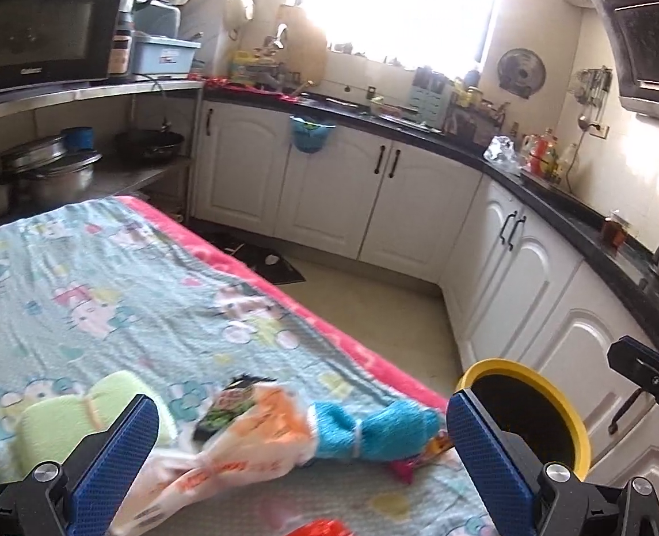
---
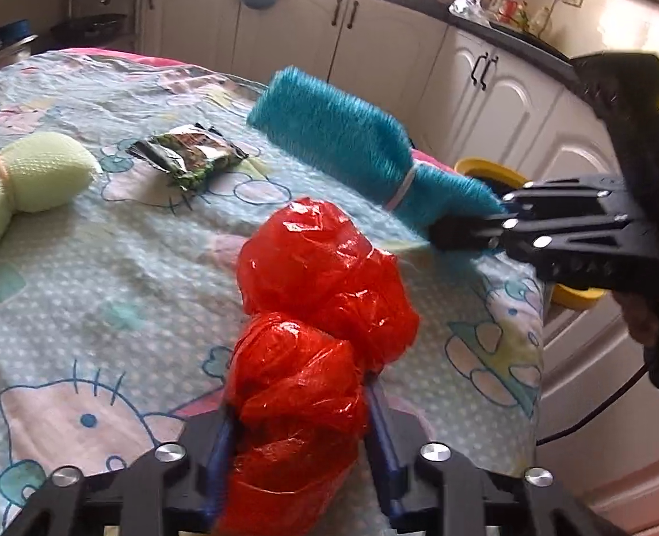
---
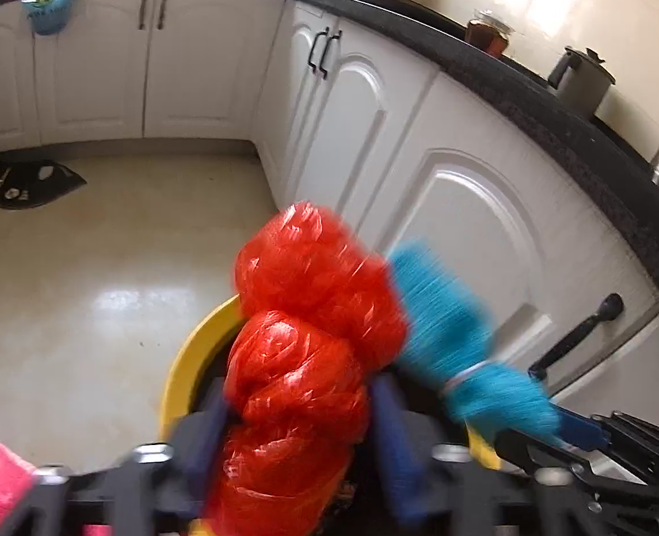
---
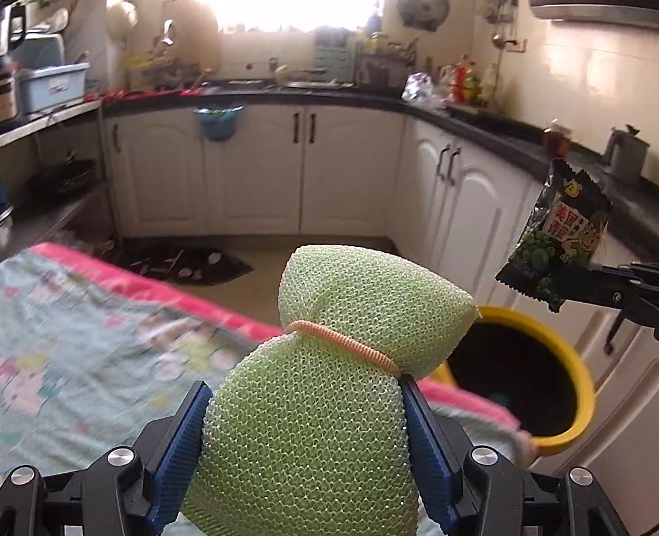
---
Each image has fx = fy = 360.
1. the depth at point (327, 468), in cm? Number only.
8.5
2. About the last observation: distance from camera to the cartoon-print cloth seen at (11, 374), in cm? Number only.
25.9
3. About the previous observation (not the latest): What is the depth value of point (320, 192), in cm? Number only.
77.8
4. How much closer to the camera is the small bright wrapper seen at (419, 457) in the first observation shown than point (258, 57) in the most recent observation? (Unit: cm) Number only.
135.0
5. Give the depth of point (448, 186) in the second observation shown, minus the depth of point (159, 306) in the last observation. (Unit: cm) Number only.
-20.1
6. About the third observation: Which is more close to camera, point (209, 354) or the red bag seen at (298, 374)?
red bag seen at (298, 374)
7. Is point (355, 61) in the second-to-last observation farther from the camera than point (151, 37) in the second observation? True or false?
false
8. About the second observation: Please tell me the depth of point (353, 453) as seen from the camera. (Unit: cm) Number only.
9.1
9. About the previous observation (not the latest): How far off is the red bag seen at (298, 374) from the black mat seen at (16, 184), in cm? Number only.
137.8
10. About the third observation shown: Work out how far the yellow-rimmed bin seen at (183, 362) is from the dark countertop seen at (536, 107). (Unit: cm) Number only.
36.6
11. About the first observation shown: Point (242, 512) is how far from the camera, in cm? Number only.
21.3
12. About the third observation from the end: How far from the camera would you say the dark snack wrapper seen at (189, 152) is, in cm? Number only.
20.5
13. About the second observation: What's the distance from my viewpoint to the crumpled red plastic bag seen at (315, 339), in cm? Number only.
9.8
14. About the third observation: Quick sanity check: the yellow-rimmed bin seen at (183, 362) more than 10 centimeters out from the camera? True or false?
true
